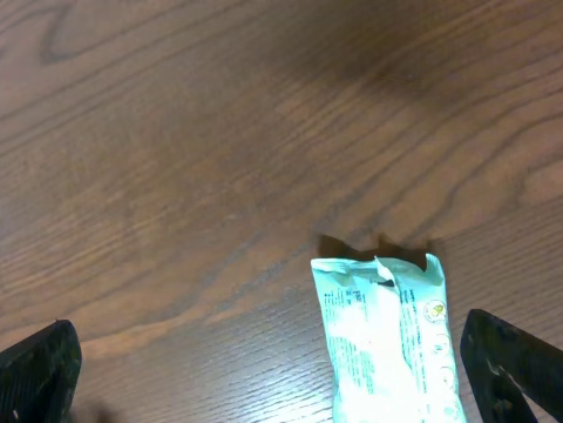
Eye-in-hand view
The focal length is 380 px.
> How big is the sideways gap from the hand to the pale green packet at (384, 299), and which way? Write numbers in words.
Right: seventy millimetres.
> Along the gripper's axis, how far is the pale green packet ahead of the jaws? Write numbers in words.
One hundred seven millimetres.
